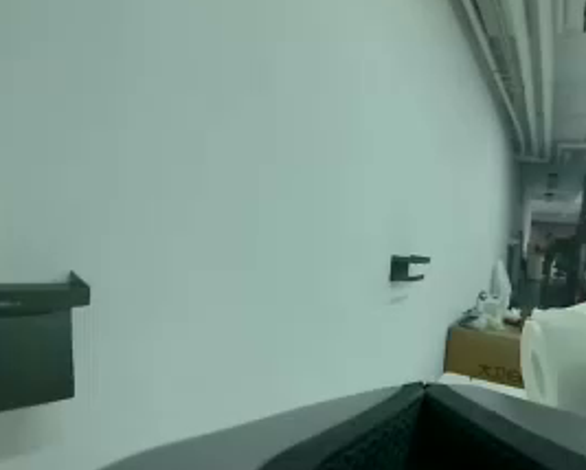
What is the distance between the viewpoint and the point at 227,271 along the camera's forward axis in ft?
2.174

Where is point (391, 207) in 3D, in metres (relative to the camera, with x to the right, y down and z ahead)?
(0.354, -0.102, 1.173)

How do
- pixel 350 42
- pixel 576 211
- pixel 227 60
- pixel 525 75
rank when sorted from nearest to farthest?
pixel 227 60
pixel 350 42
pixel 525 75
pixel 576 211

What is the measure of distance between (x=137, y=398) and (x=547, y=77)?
3.402 m

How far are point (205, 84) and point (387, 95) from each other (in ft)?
2.358

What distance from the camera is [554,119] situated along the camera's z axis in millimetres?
3207

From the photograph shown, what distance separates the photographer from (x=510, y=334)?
169.7cm

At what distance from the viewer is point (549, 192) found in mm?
3517

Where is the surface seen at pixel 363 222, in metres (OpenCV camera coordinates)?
(0.215, -0.038, 1.026)

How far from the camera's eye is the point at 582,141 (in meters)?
3.296

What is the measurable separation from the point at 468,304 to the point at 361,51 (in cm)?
209.5

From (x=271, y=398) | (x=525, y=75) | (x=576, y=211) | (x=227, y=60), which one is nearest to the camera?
(x=227, y=60)

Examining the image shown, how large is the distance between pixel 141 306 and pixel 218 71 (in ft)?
1.368

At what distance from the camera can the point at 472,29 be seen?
71.26 inches

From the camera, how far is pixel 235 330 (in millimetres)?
684

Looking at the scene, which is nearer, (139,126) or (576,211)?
(139,126)

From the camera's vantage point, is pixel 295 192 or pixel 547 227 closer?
pixel 295 192

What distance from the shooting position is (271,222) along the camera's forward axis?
742 millimetres

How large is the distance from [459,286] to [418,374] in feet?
2.574

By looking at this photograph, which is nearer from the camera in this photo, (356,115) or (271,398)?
(271,398)

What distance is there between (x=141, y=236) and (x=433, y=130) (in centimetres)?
136.1

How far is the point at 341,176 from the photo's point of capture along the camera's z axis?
3.018ft

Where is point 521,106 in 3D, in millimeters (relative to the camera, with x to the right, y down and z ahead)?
(2378, -1455, 2852)
